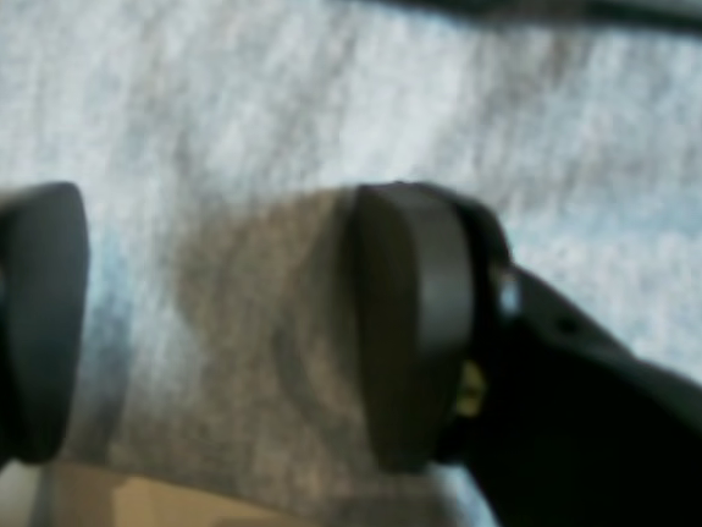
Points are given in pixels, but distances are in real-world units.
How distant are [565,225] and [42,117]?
95 millimetres

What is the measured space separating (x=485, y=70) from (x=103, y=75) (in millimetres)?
70

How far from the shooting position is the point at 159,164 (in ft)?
0.381

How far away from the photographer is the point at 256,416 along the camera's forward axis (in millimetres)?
111

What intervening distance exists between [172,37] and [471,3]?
0.056 metres

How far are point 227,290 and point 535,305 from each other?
0.051 m

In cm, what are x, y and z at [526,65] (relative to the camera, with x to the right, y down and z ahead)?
(3.1, -3.6, 12.6)

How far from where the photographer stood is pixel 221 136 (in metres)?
0.118

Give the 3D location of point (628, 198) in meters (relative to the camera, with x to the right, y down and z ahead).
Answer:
(0.046, -0.011, 0.122)

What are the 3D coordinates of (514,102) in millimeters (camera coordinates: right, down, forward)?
(28, -29, 125)

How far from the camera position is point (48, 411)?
0.088m

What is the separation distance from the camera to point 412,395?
87mm

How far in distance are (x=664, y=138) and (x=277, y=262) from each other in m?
0.069

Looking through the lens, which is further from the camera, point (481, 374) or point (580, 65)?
point (580, 65)

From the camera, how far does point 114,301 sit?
11.2cm

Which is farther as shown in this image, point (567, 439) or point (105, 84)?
point (105, 84)

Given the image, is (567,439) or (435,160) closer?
(567,439)

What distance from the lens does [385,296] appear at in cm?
9.4

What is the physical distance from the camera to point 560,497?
0.261ft

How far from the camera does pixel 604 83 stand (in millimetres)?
124

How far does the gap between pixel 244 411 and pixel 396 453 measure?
0.099 ft
